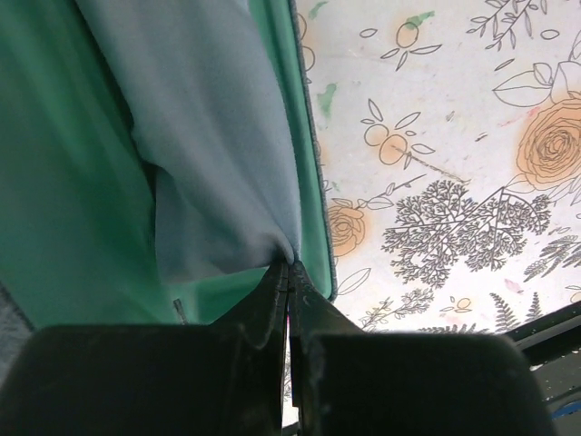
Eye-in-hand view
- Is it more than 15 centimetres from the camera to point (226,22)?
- No
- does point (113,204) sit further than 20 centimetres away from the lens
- No
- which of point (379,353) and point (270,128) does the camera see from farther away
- Point (270,128)
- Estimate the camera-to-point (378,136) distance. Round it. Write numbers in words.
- Fourteen centimetres
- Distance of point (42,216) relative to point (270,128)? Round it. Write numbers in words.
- Seven centimetres
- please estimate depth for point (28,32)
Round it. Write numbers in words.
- Nine centimetres
